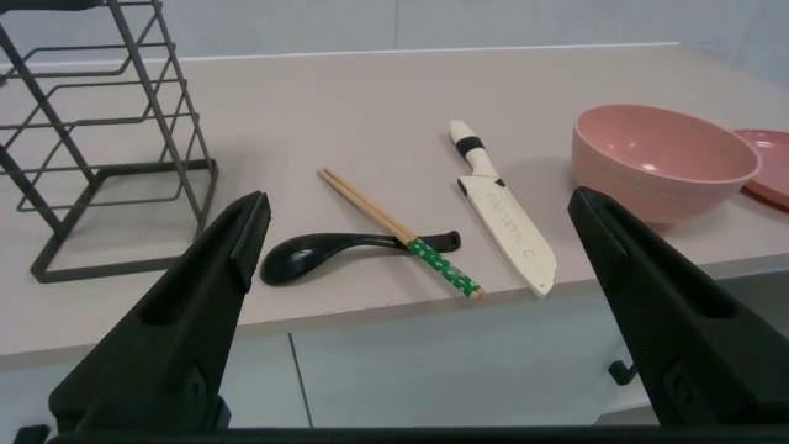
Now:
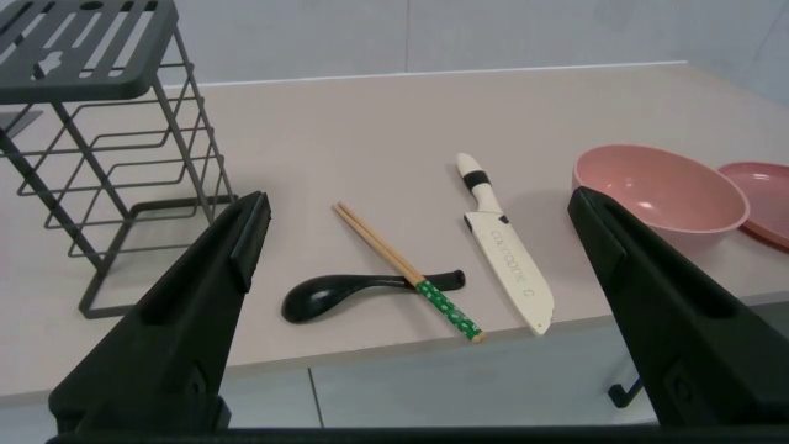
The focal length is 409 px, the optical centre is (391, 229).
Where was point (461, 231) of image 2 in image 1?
[455, 193]
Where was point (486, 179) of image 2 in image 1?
[480, 144]
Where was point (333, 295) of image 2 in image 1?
[316, 255]
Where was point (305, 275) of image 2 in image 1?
[285, 235]
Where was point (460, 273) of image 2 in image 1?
[455, 234]
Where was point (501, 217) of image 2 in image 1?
[497, 181]
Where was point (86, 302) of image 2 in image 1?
[41, 265]
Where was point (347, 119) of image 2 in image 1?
[334, 90]
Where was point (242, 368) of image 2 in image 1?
hidden
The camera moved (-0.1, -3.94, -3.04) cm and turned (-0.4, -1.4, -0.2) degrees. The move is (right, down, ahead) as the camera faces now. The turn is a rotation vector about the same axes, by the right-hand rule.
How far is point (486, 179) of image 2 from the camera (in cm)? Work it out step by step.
Match in image 1: (480, 144)
Lens distortion: small
Corrected for the turn = (480, 144) rotated by (0.4, 1.4, 0.2) degrees = (491, 141)
Disparity in y = 141 - 179 = -38 px
Pixels from centre = 141 - 229 = -88 px
Depth = (focal length * move down - pixels from centre * move ahead) / disparity = (409 * (-3.94) - (-88) * (-3.04)) / (-38) = (-1611.46 - 267.52) / (-38) = -1878.98 / (-38) = 49.4 cm
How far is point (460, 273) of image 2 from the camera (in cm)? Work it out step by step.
Match in image 1: (455, 234)
Lens distortion: small
Corrected for the turn = (455, 234) rotated by (0.4, 1.4, 0.2) degrees = (465, 231)
Disparity in y = 231 - 273 = -42 px
Pixels from centre = 231 - 229 = 2 px
Depth = (focal length * move down - pixels from centre * move ahead) / disparity = (409 * (-3.94) - 2 * (-3.04)) / (-42) = (-1611.46 - (-6.08)) / (-42) = -1605.38 / (-42) = 38.2 cm
